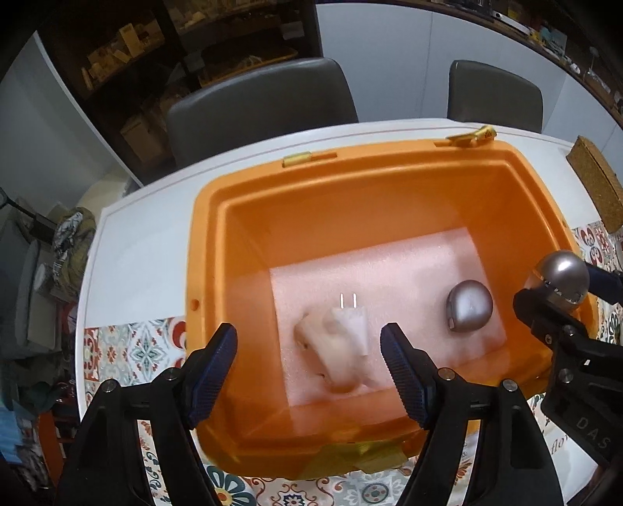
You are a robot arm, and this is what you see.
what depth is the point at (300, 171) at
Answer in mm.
The camera is 160 millimeters from the point at (300, 171).

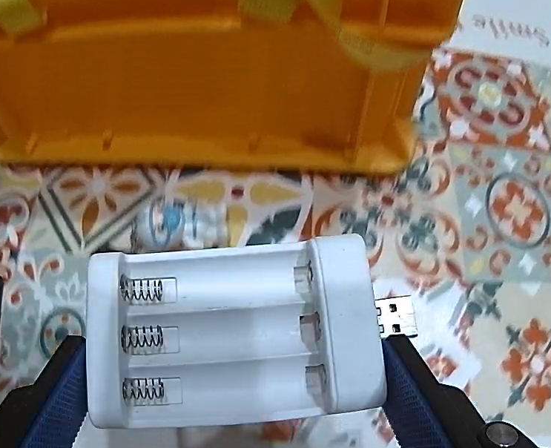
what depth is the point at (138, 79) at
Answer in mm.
The camera is 228 millimeters from the point at (138, 79).

